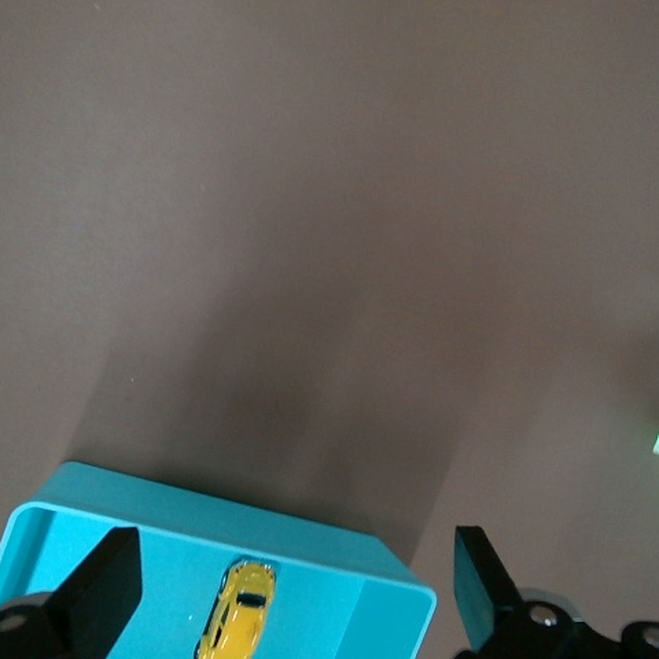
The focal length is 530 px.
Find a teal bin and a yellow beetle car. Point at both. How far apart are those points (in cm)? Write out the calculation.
Teal bin: pixel (232, 510), depth ≈ 44.8 cm
Yellow beetle car: pixel (238, 613), depth ≈ 44.3 cm
Difference in the image plane ≈ 8.5 cm
Depth difference = 44.8 - 44.3 = 0.5 cm
Total distance = sqrt(difference in the image plane^2 + depth difference^2) = sqrt(8.5^2 + 0.5^2) = 8.5 cm
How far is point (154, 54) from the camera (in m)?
0.407
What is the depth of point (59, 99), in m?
0.393
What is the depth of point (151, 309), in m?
0.431
